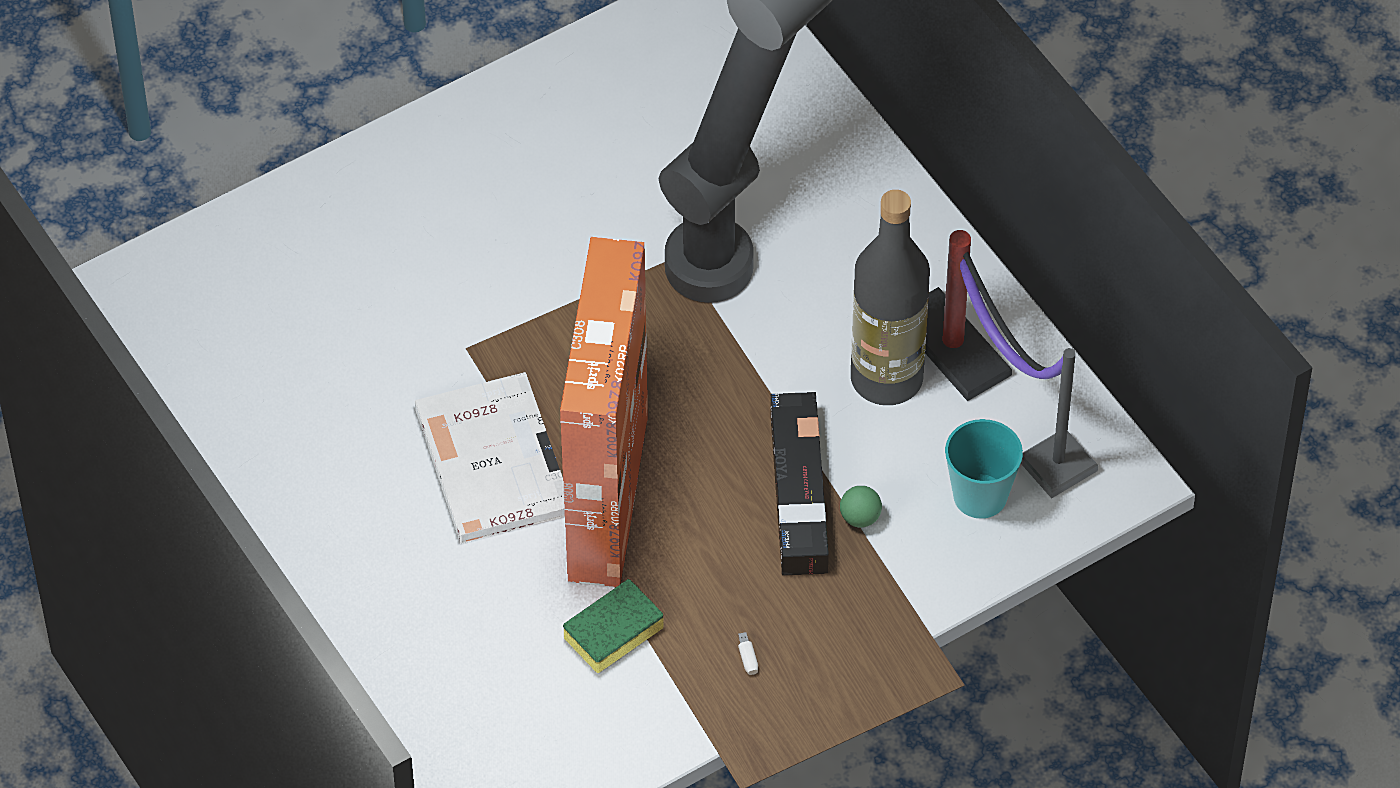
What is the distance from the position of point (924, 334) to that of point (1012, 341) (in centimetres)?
9.8

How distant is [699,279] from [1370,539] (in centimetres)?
108.9

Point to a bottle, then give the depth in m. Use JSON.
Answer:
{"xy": [890, 309], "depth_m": 5.030}

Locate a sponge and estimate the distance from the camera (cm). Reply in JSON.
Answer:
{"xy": [613, 625], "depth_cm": 498.6}

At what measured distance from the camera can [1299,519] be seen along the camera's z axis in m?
5.92

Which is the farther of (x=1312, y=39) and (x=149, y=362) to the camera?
(x=1312, y=39)

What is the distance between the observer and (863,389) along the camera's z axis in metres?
5.16

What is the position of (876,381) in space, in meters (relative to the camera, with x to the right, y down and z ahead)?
(0.181, -0.013, 5.138)

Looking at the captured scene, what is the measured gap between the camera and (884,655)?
5.00 meters

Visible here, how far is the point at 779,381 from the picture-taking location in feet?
17.02

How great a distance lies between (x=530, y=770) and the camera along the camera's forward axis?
16.153ft

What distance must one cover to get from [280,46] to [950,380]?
145.8 centimetres

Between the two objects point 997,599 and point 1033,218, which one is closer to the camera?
point 997,599

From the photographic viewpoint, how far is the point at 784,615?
5.02 meters

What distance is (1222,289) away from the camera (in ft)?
16.66

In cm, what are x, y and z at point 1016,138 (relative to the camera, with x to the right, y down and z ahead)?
(33.9, -27.4, 536.5)

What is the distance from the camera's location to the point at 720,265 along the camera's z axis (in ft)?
17.13

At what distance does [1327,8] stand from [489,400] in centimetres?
165.6
